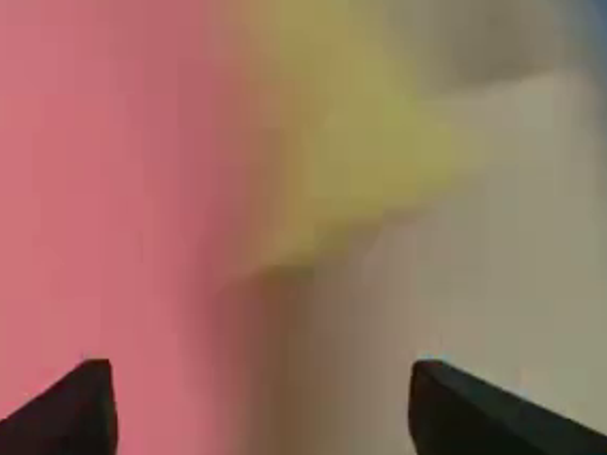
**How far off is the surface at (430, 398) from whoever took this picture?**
101 mm.

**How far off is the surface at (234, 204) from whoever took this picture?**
193 mm.

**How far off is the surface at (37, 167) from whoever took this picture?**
214 mm.

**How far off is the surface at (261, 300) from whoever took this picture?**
181 mm.

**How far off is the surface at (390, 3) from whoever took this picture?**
207 mm.

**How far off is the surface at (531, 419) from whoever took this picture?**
86 mm.

